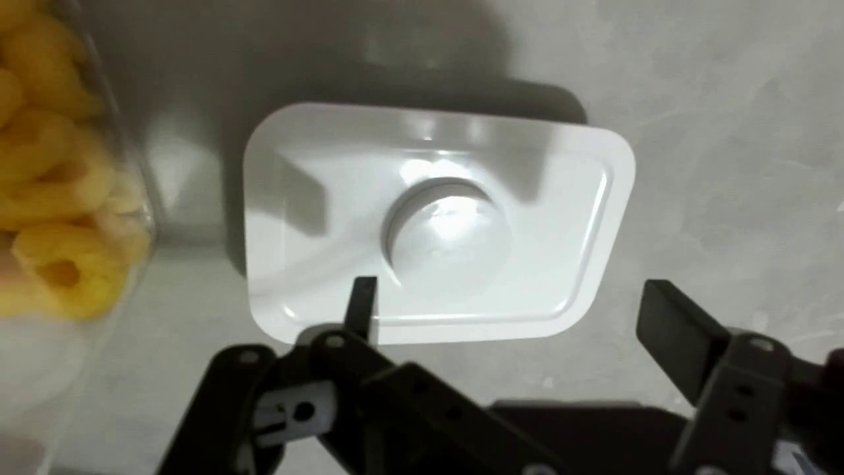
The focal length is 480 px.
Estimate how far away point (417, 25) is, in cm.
19.0
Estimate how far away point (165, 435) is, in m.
0.258
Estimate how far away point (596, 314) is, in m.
0.287
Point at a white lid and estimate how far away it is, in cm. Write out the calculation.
Position in the image: (461, 205)
Opposite edges: (245, 222), (619, 225)
Apparent size = √((619 - 245)² + (225 - 222)²) = 374 px
Real size ≈ 17.5 cm
Depth = focal length × real size / apparent size = 480 × 17.5 / 374 = 22.5 cm
